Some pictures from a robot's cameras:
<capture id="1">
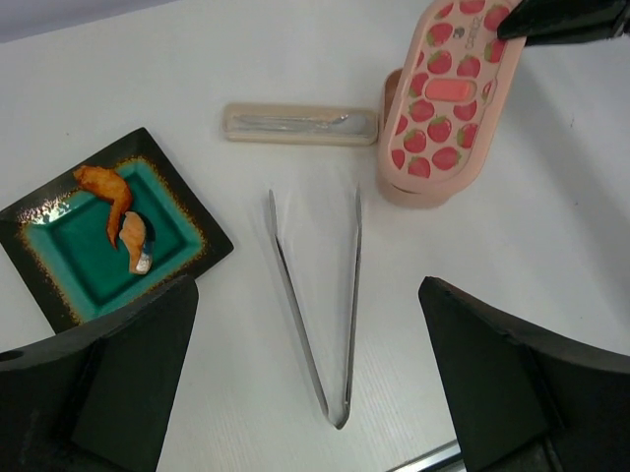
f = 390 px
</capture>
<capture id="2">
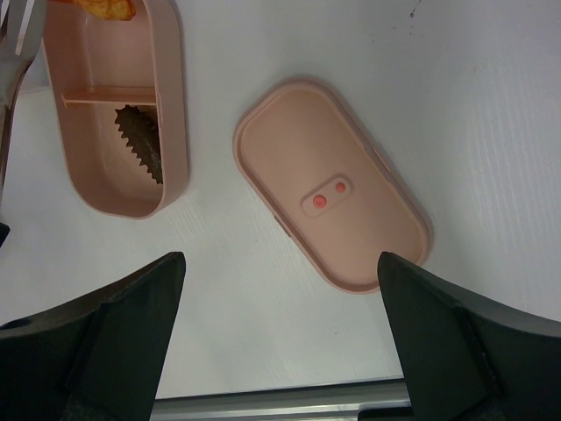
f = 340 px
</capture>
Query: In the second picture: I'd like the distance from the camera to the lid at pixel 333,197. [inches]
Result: approx. 11.1in
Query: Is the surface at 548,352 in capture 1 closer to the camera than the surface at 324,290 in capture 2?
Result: yes
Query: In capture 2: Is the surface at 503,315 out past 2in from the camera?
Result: yes
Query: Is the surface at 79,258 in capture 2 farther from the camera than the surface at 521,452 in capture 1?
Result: yes
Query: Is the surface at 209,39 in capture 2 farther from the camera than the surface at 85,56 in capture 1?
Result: no
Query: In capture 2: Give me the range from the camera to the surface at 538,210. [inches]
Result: approx. 9.6in
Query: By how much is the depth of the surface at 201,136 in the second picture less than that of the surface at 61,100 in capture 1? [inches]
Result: 8.8in
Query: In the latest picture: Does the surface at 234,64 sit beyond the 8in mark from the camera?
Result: yes
